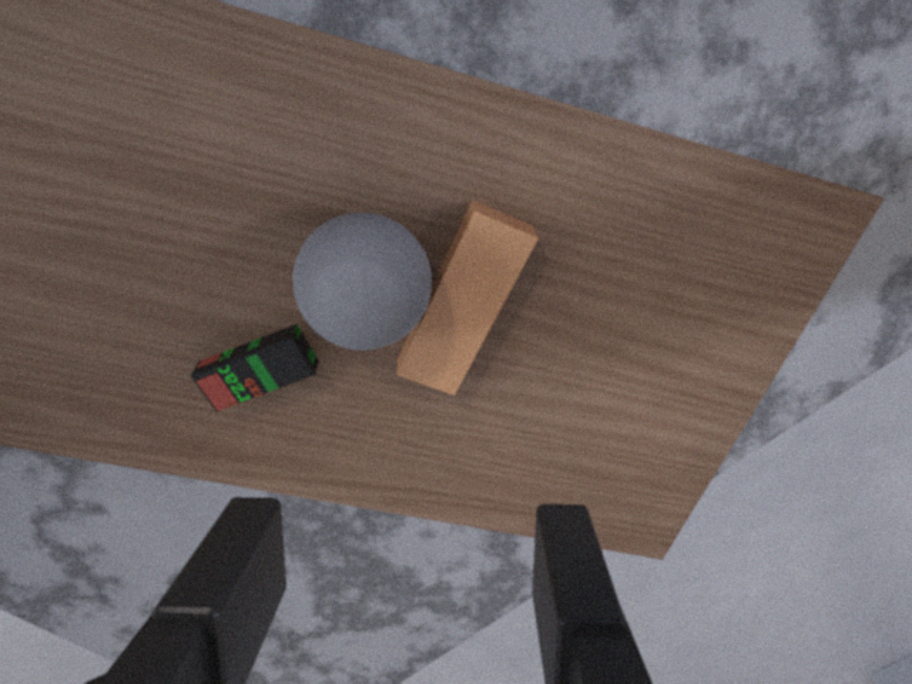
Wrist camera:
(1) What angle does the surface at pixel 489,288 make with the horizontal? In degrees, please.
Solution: 0°
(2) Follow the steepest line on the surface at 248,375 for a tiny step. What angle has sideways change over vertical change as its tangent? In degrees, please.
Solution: 90°
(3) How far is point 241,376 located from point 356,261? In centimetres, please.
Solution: 10 centimetres
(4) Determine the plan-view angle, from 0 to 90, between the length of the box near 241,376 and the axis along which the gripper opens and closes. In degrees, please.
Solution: 22°
